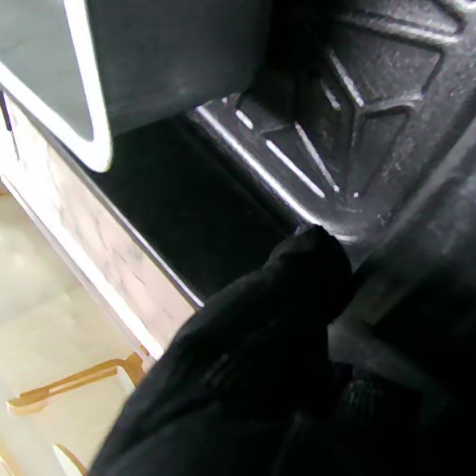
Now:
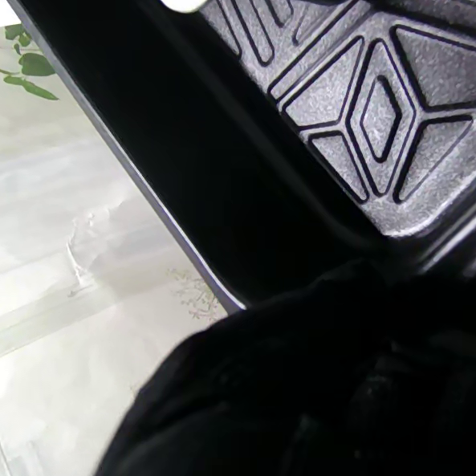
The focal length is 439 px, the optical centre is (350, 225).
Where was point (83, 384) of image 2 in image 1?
out of view
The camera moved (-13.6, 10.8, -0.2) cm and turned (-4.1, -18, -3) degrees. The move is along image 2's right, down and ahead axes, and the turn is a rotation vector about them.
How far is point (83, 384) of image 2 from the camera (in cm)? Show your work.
Match in image 1: out of view, so can't triangulate
Depth ≈ 54.9 cm
